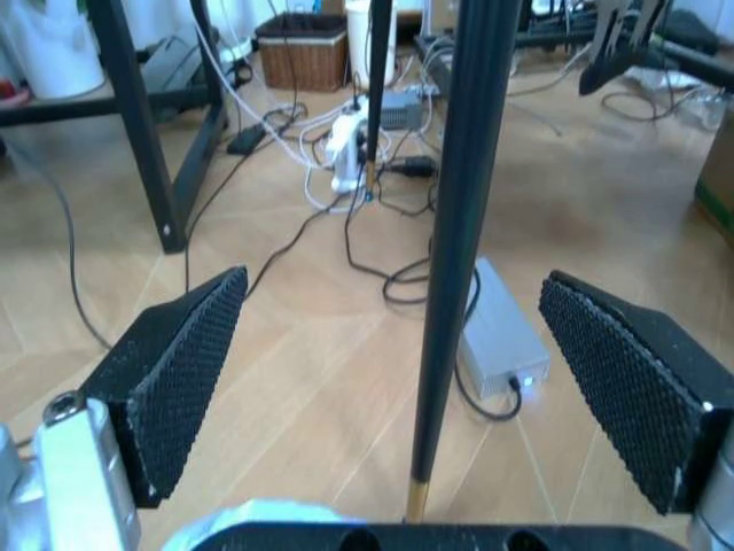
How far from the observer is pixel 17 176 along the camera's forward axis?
1.389m

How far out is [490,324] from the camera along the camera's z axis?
742 millimetres

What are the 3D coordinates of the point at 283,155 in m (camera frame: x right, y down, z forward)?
(-0.307, -0.344, 1.388)

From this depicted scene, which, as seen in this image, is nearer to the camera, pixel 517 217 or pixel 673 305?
pixel 673 305

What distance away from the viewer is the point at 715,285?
33.33 inches

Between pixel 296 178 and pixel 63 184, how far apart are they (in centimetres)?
85.1

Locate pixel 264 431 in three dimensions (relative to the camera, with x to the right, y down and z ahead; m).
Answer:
(-0.182, 0.205, 0.666)

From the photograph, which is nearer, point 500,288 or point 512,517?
point 512,517

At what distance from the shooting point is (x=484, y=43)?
282 millimetres

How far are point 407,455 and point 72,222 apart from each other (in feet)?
3.872

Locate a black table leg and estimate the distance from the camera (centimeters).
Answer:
(453, 230), 34.2 centimeters

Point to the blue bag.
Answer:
[247, 514]

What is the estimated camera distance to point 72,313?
2.901 feet

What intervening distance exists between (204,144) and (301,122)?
44.1cm

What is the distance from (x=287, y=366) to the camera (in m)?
0.757

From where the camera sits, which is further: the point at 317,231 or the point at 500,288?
the point at 317,231

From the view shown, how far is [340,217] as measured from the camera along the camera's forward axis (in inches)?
43.26

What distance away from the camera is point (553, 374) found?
2.334ft

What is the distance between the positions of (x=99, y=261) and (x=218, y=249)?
32.9 cm
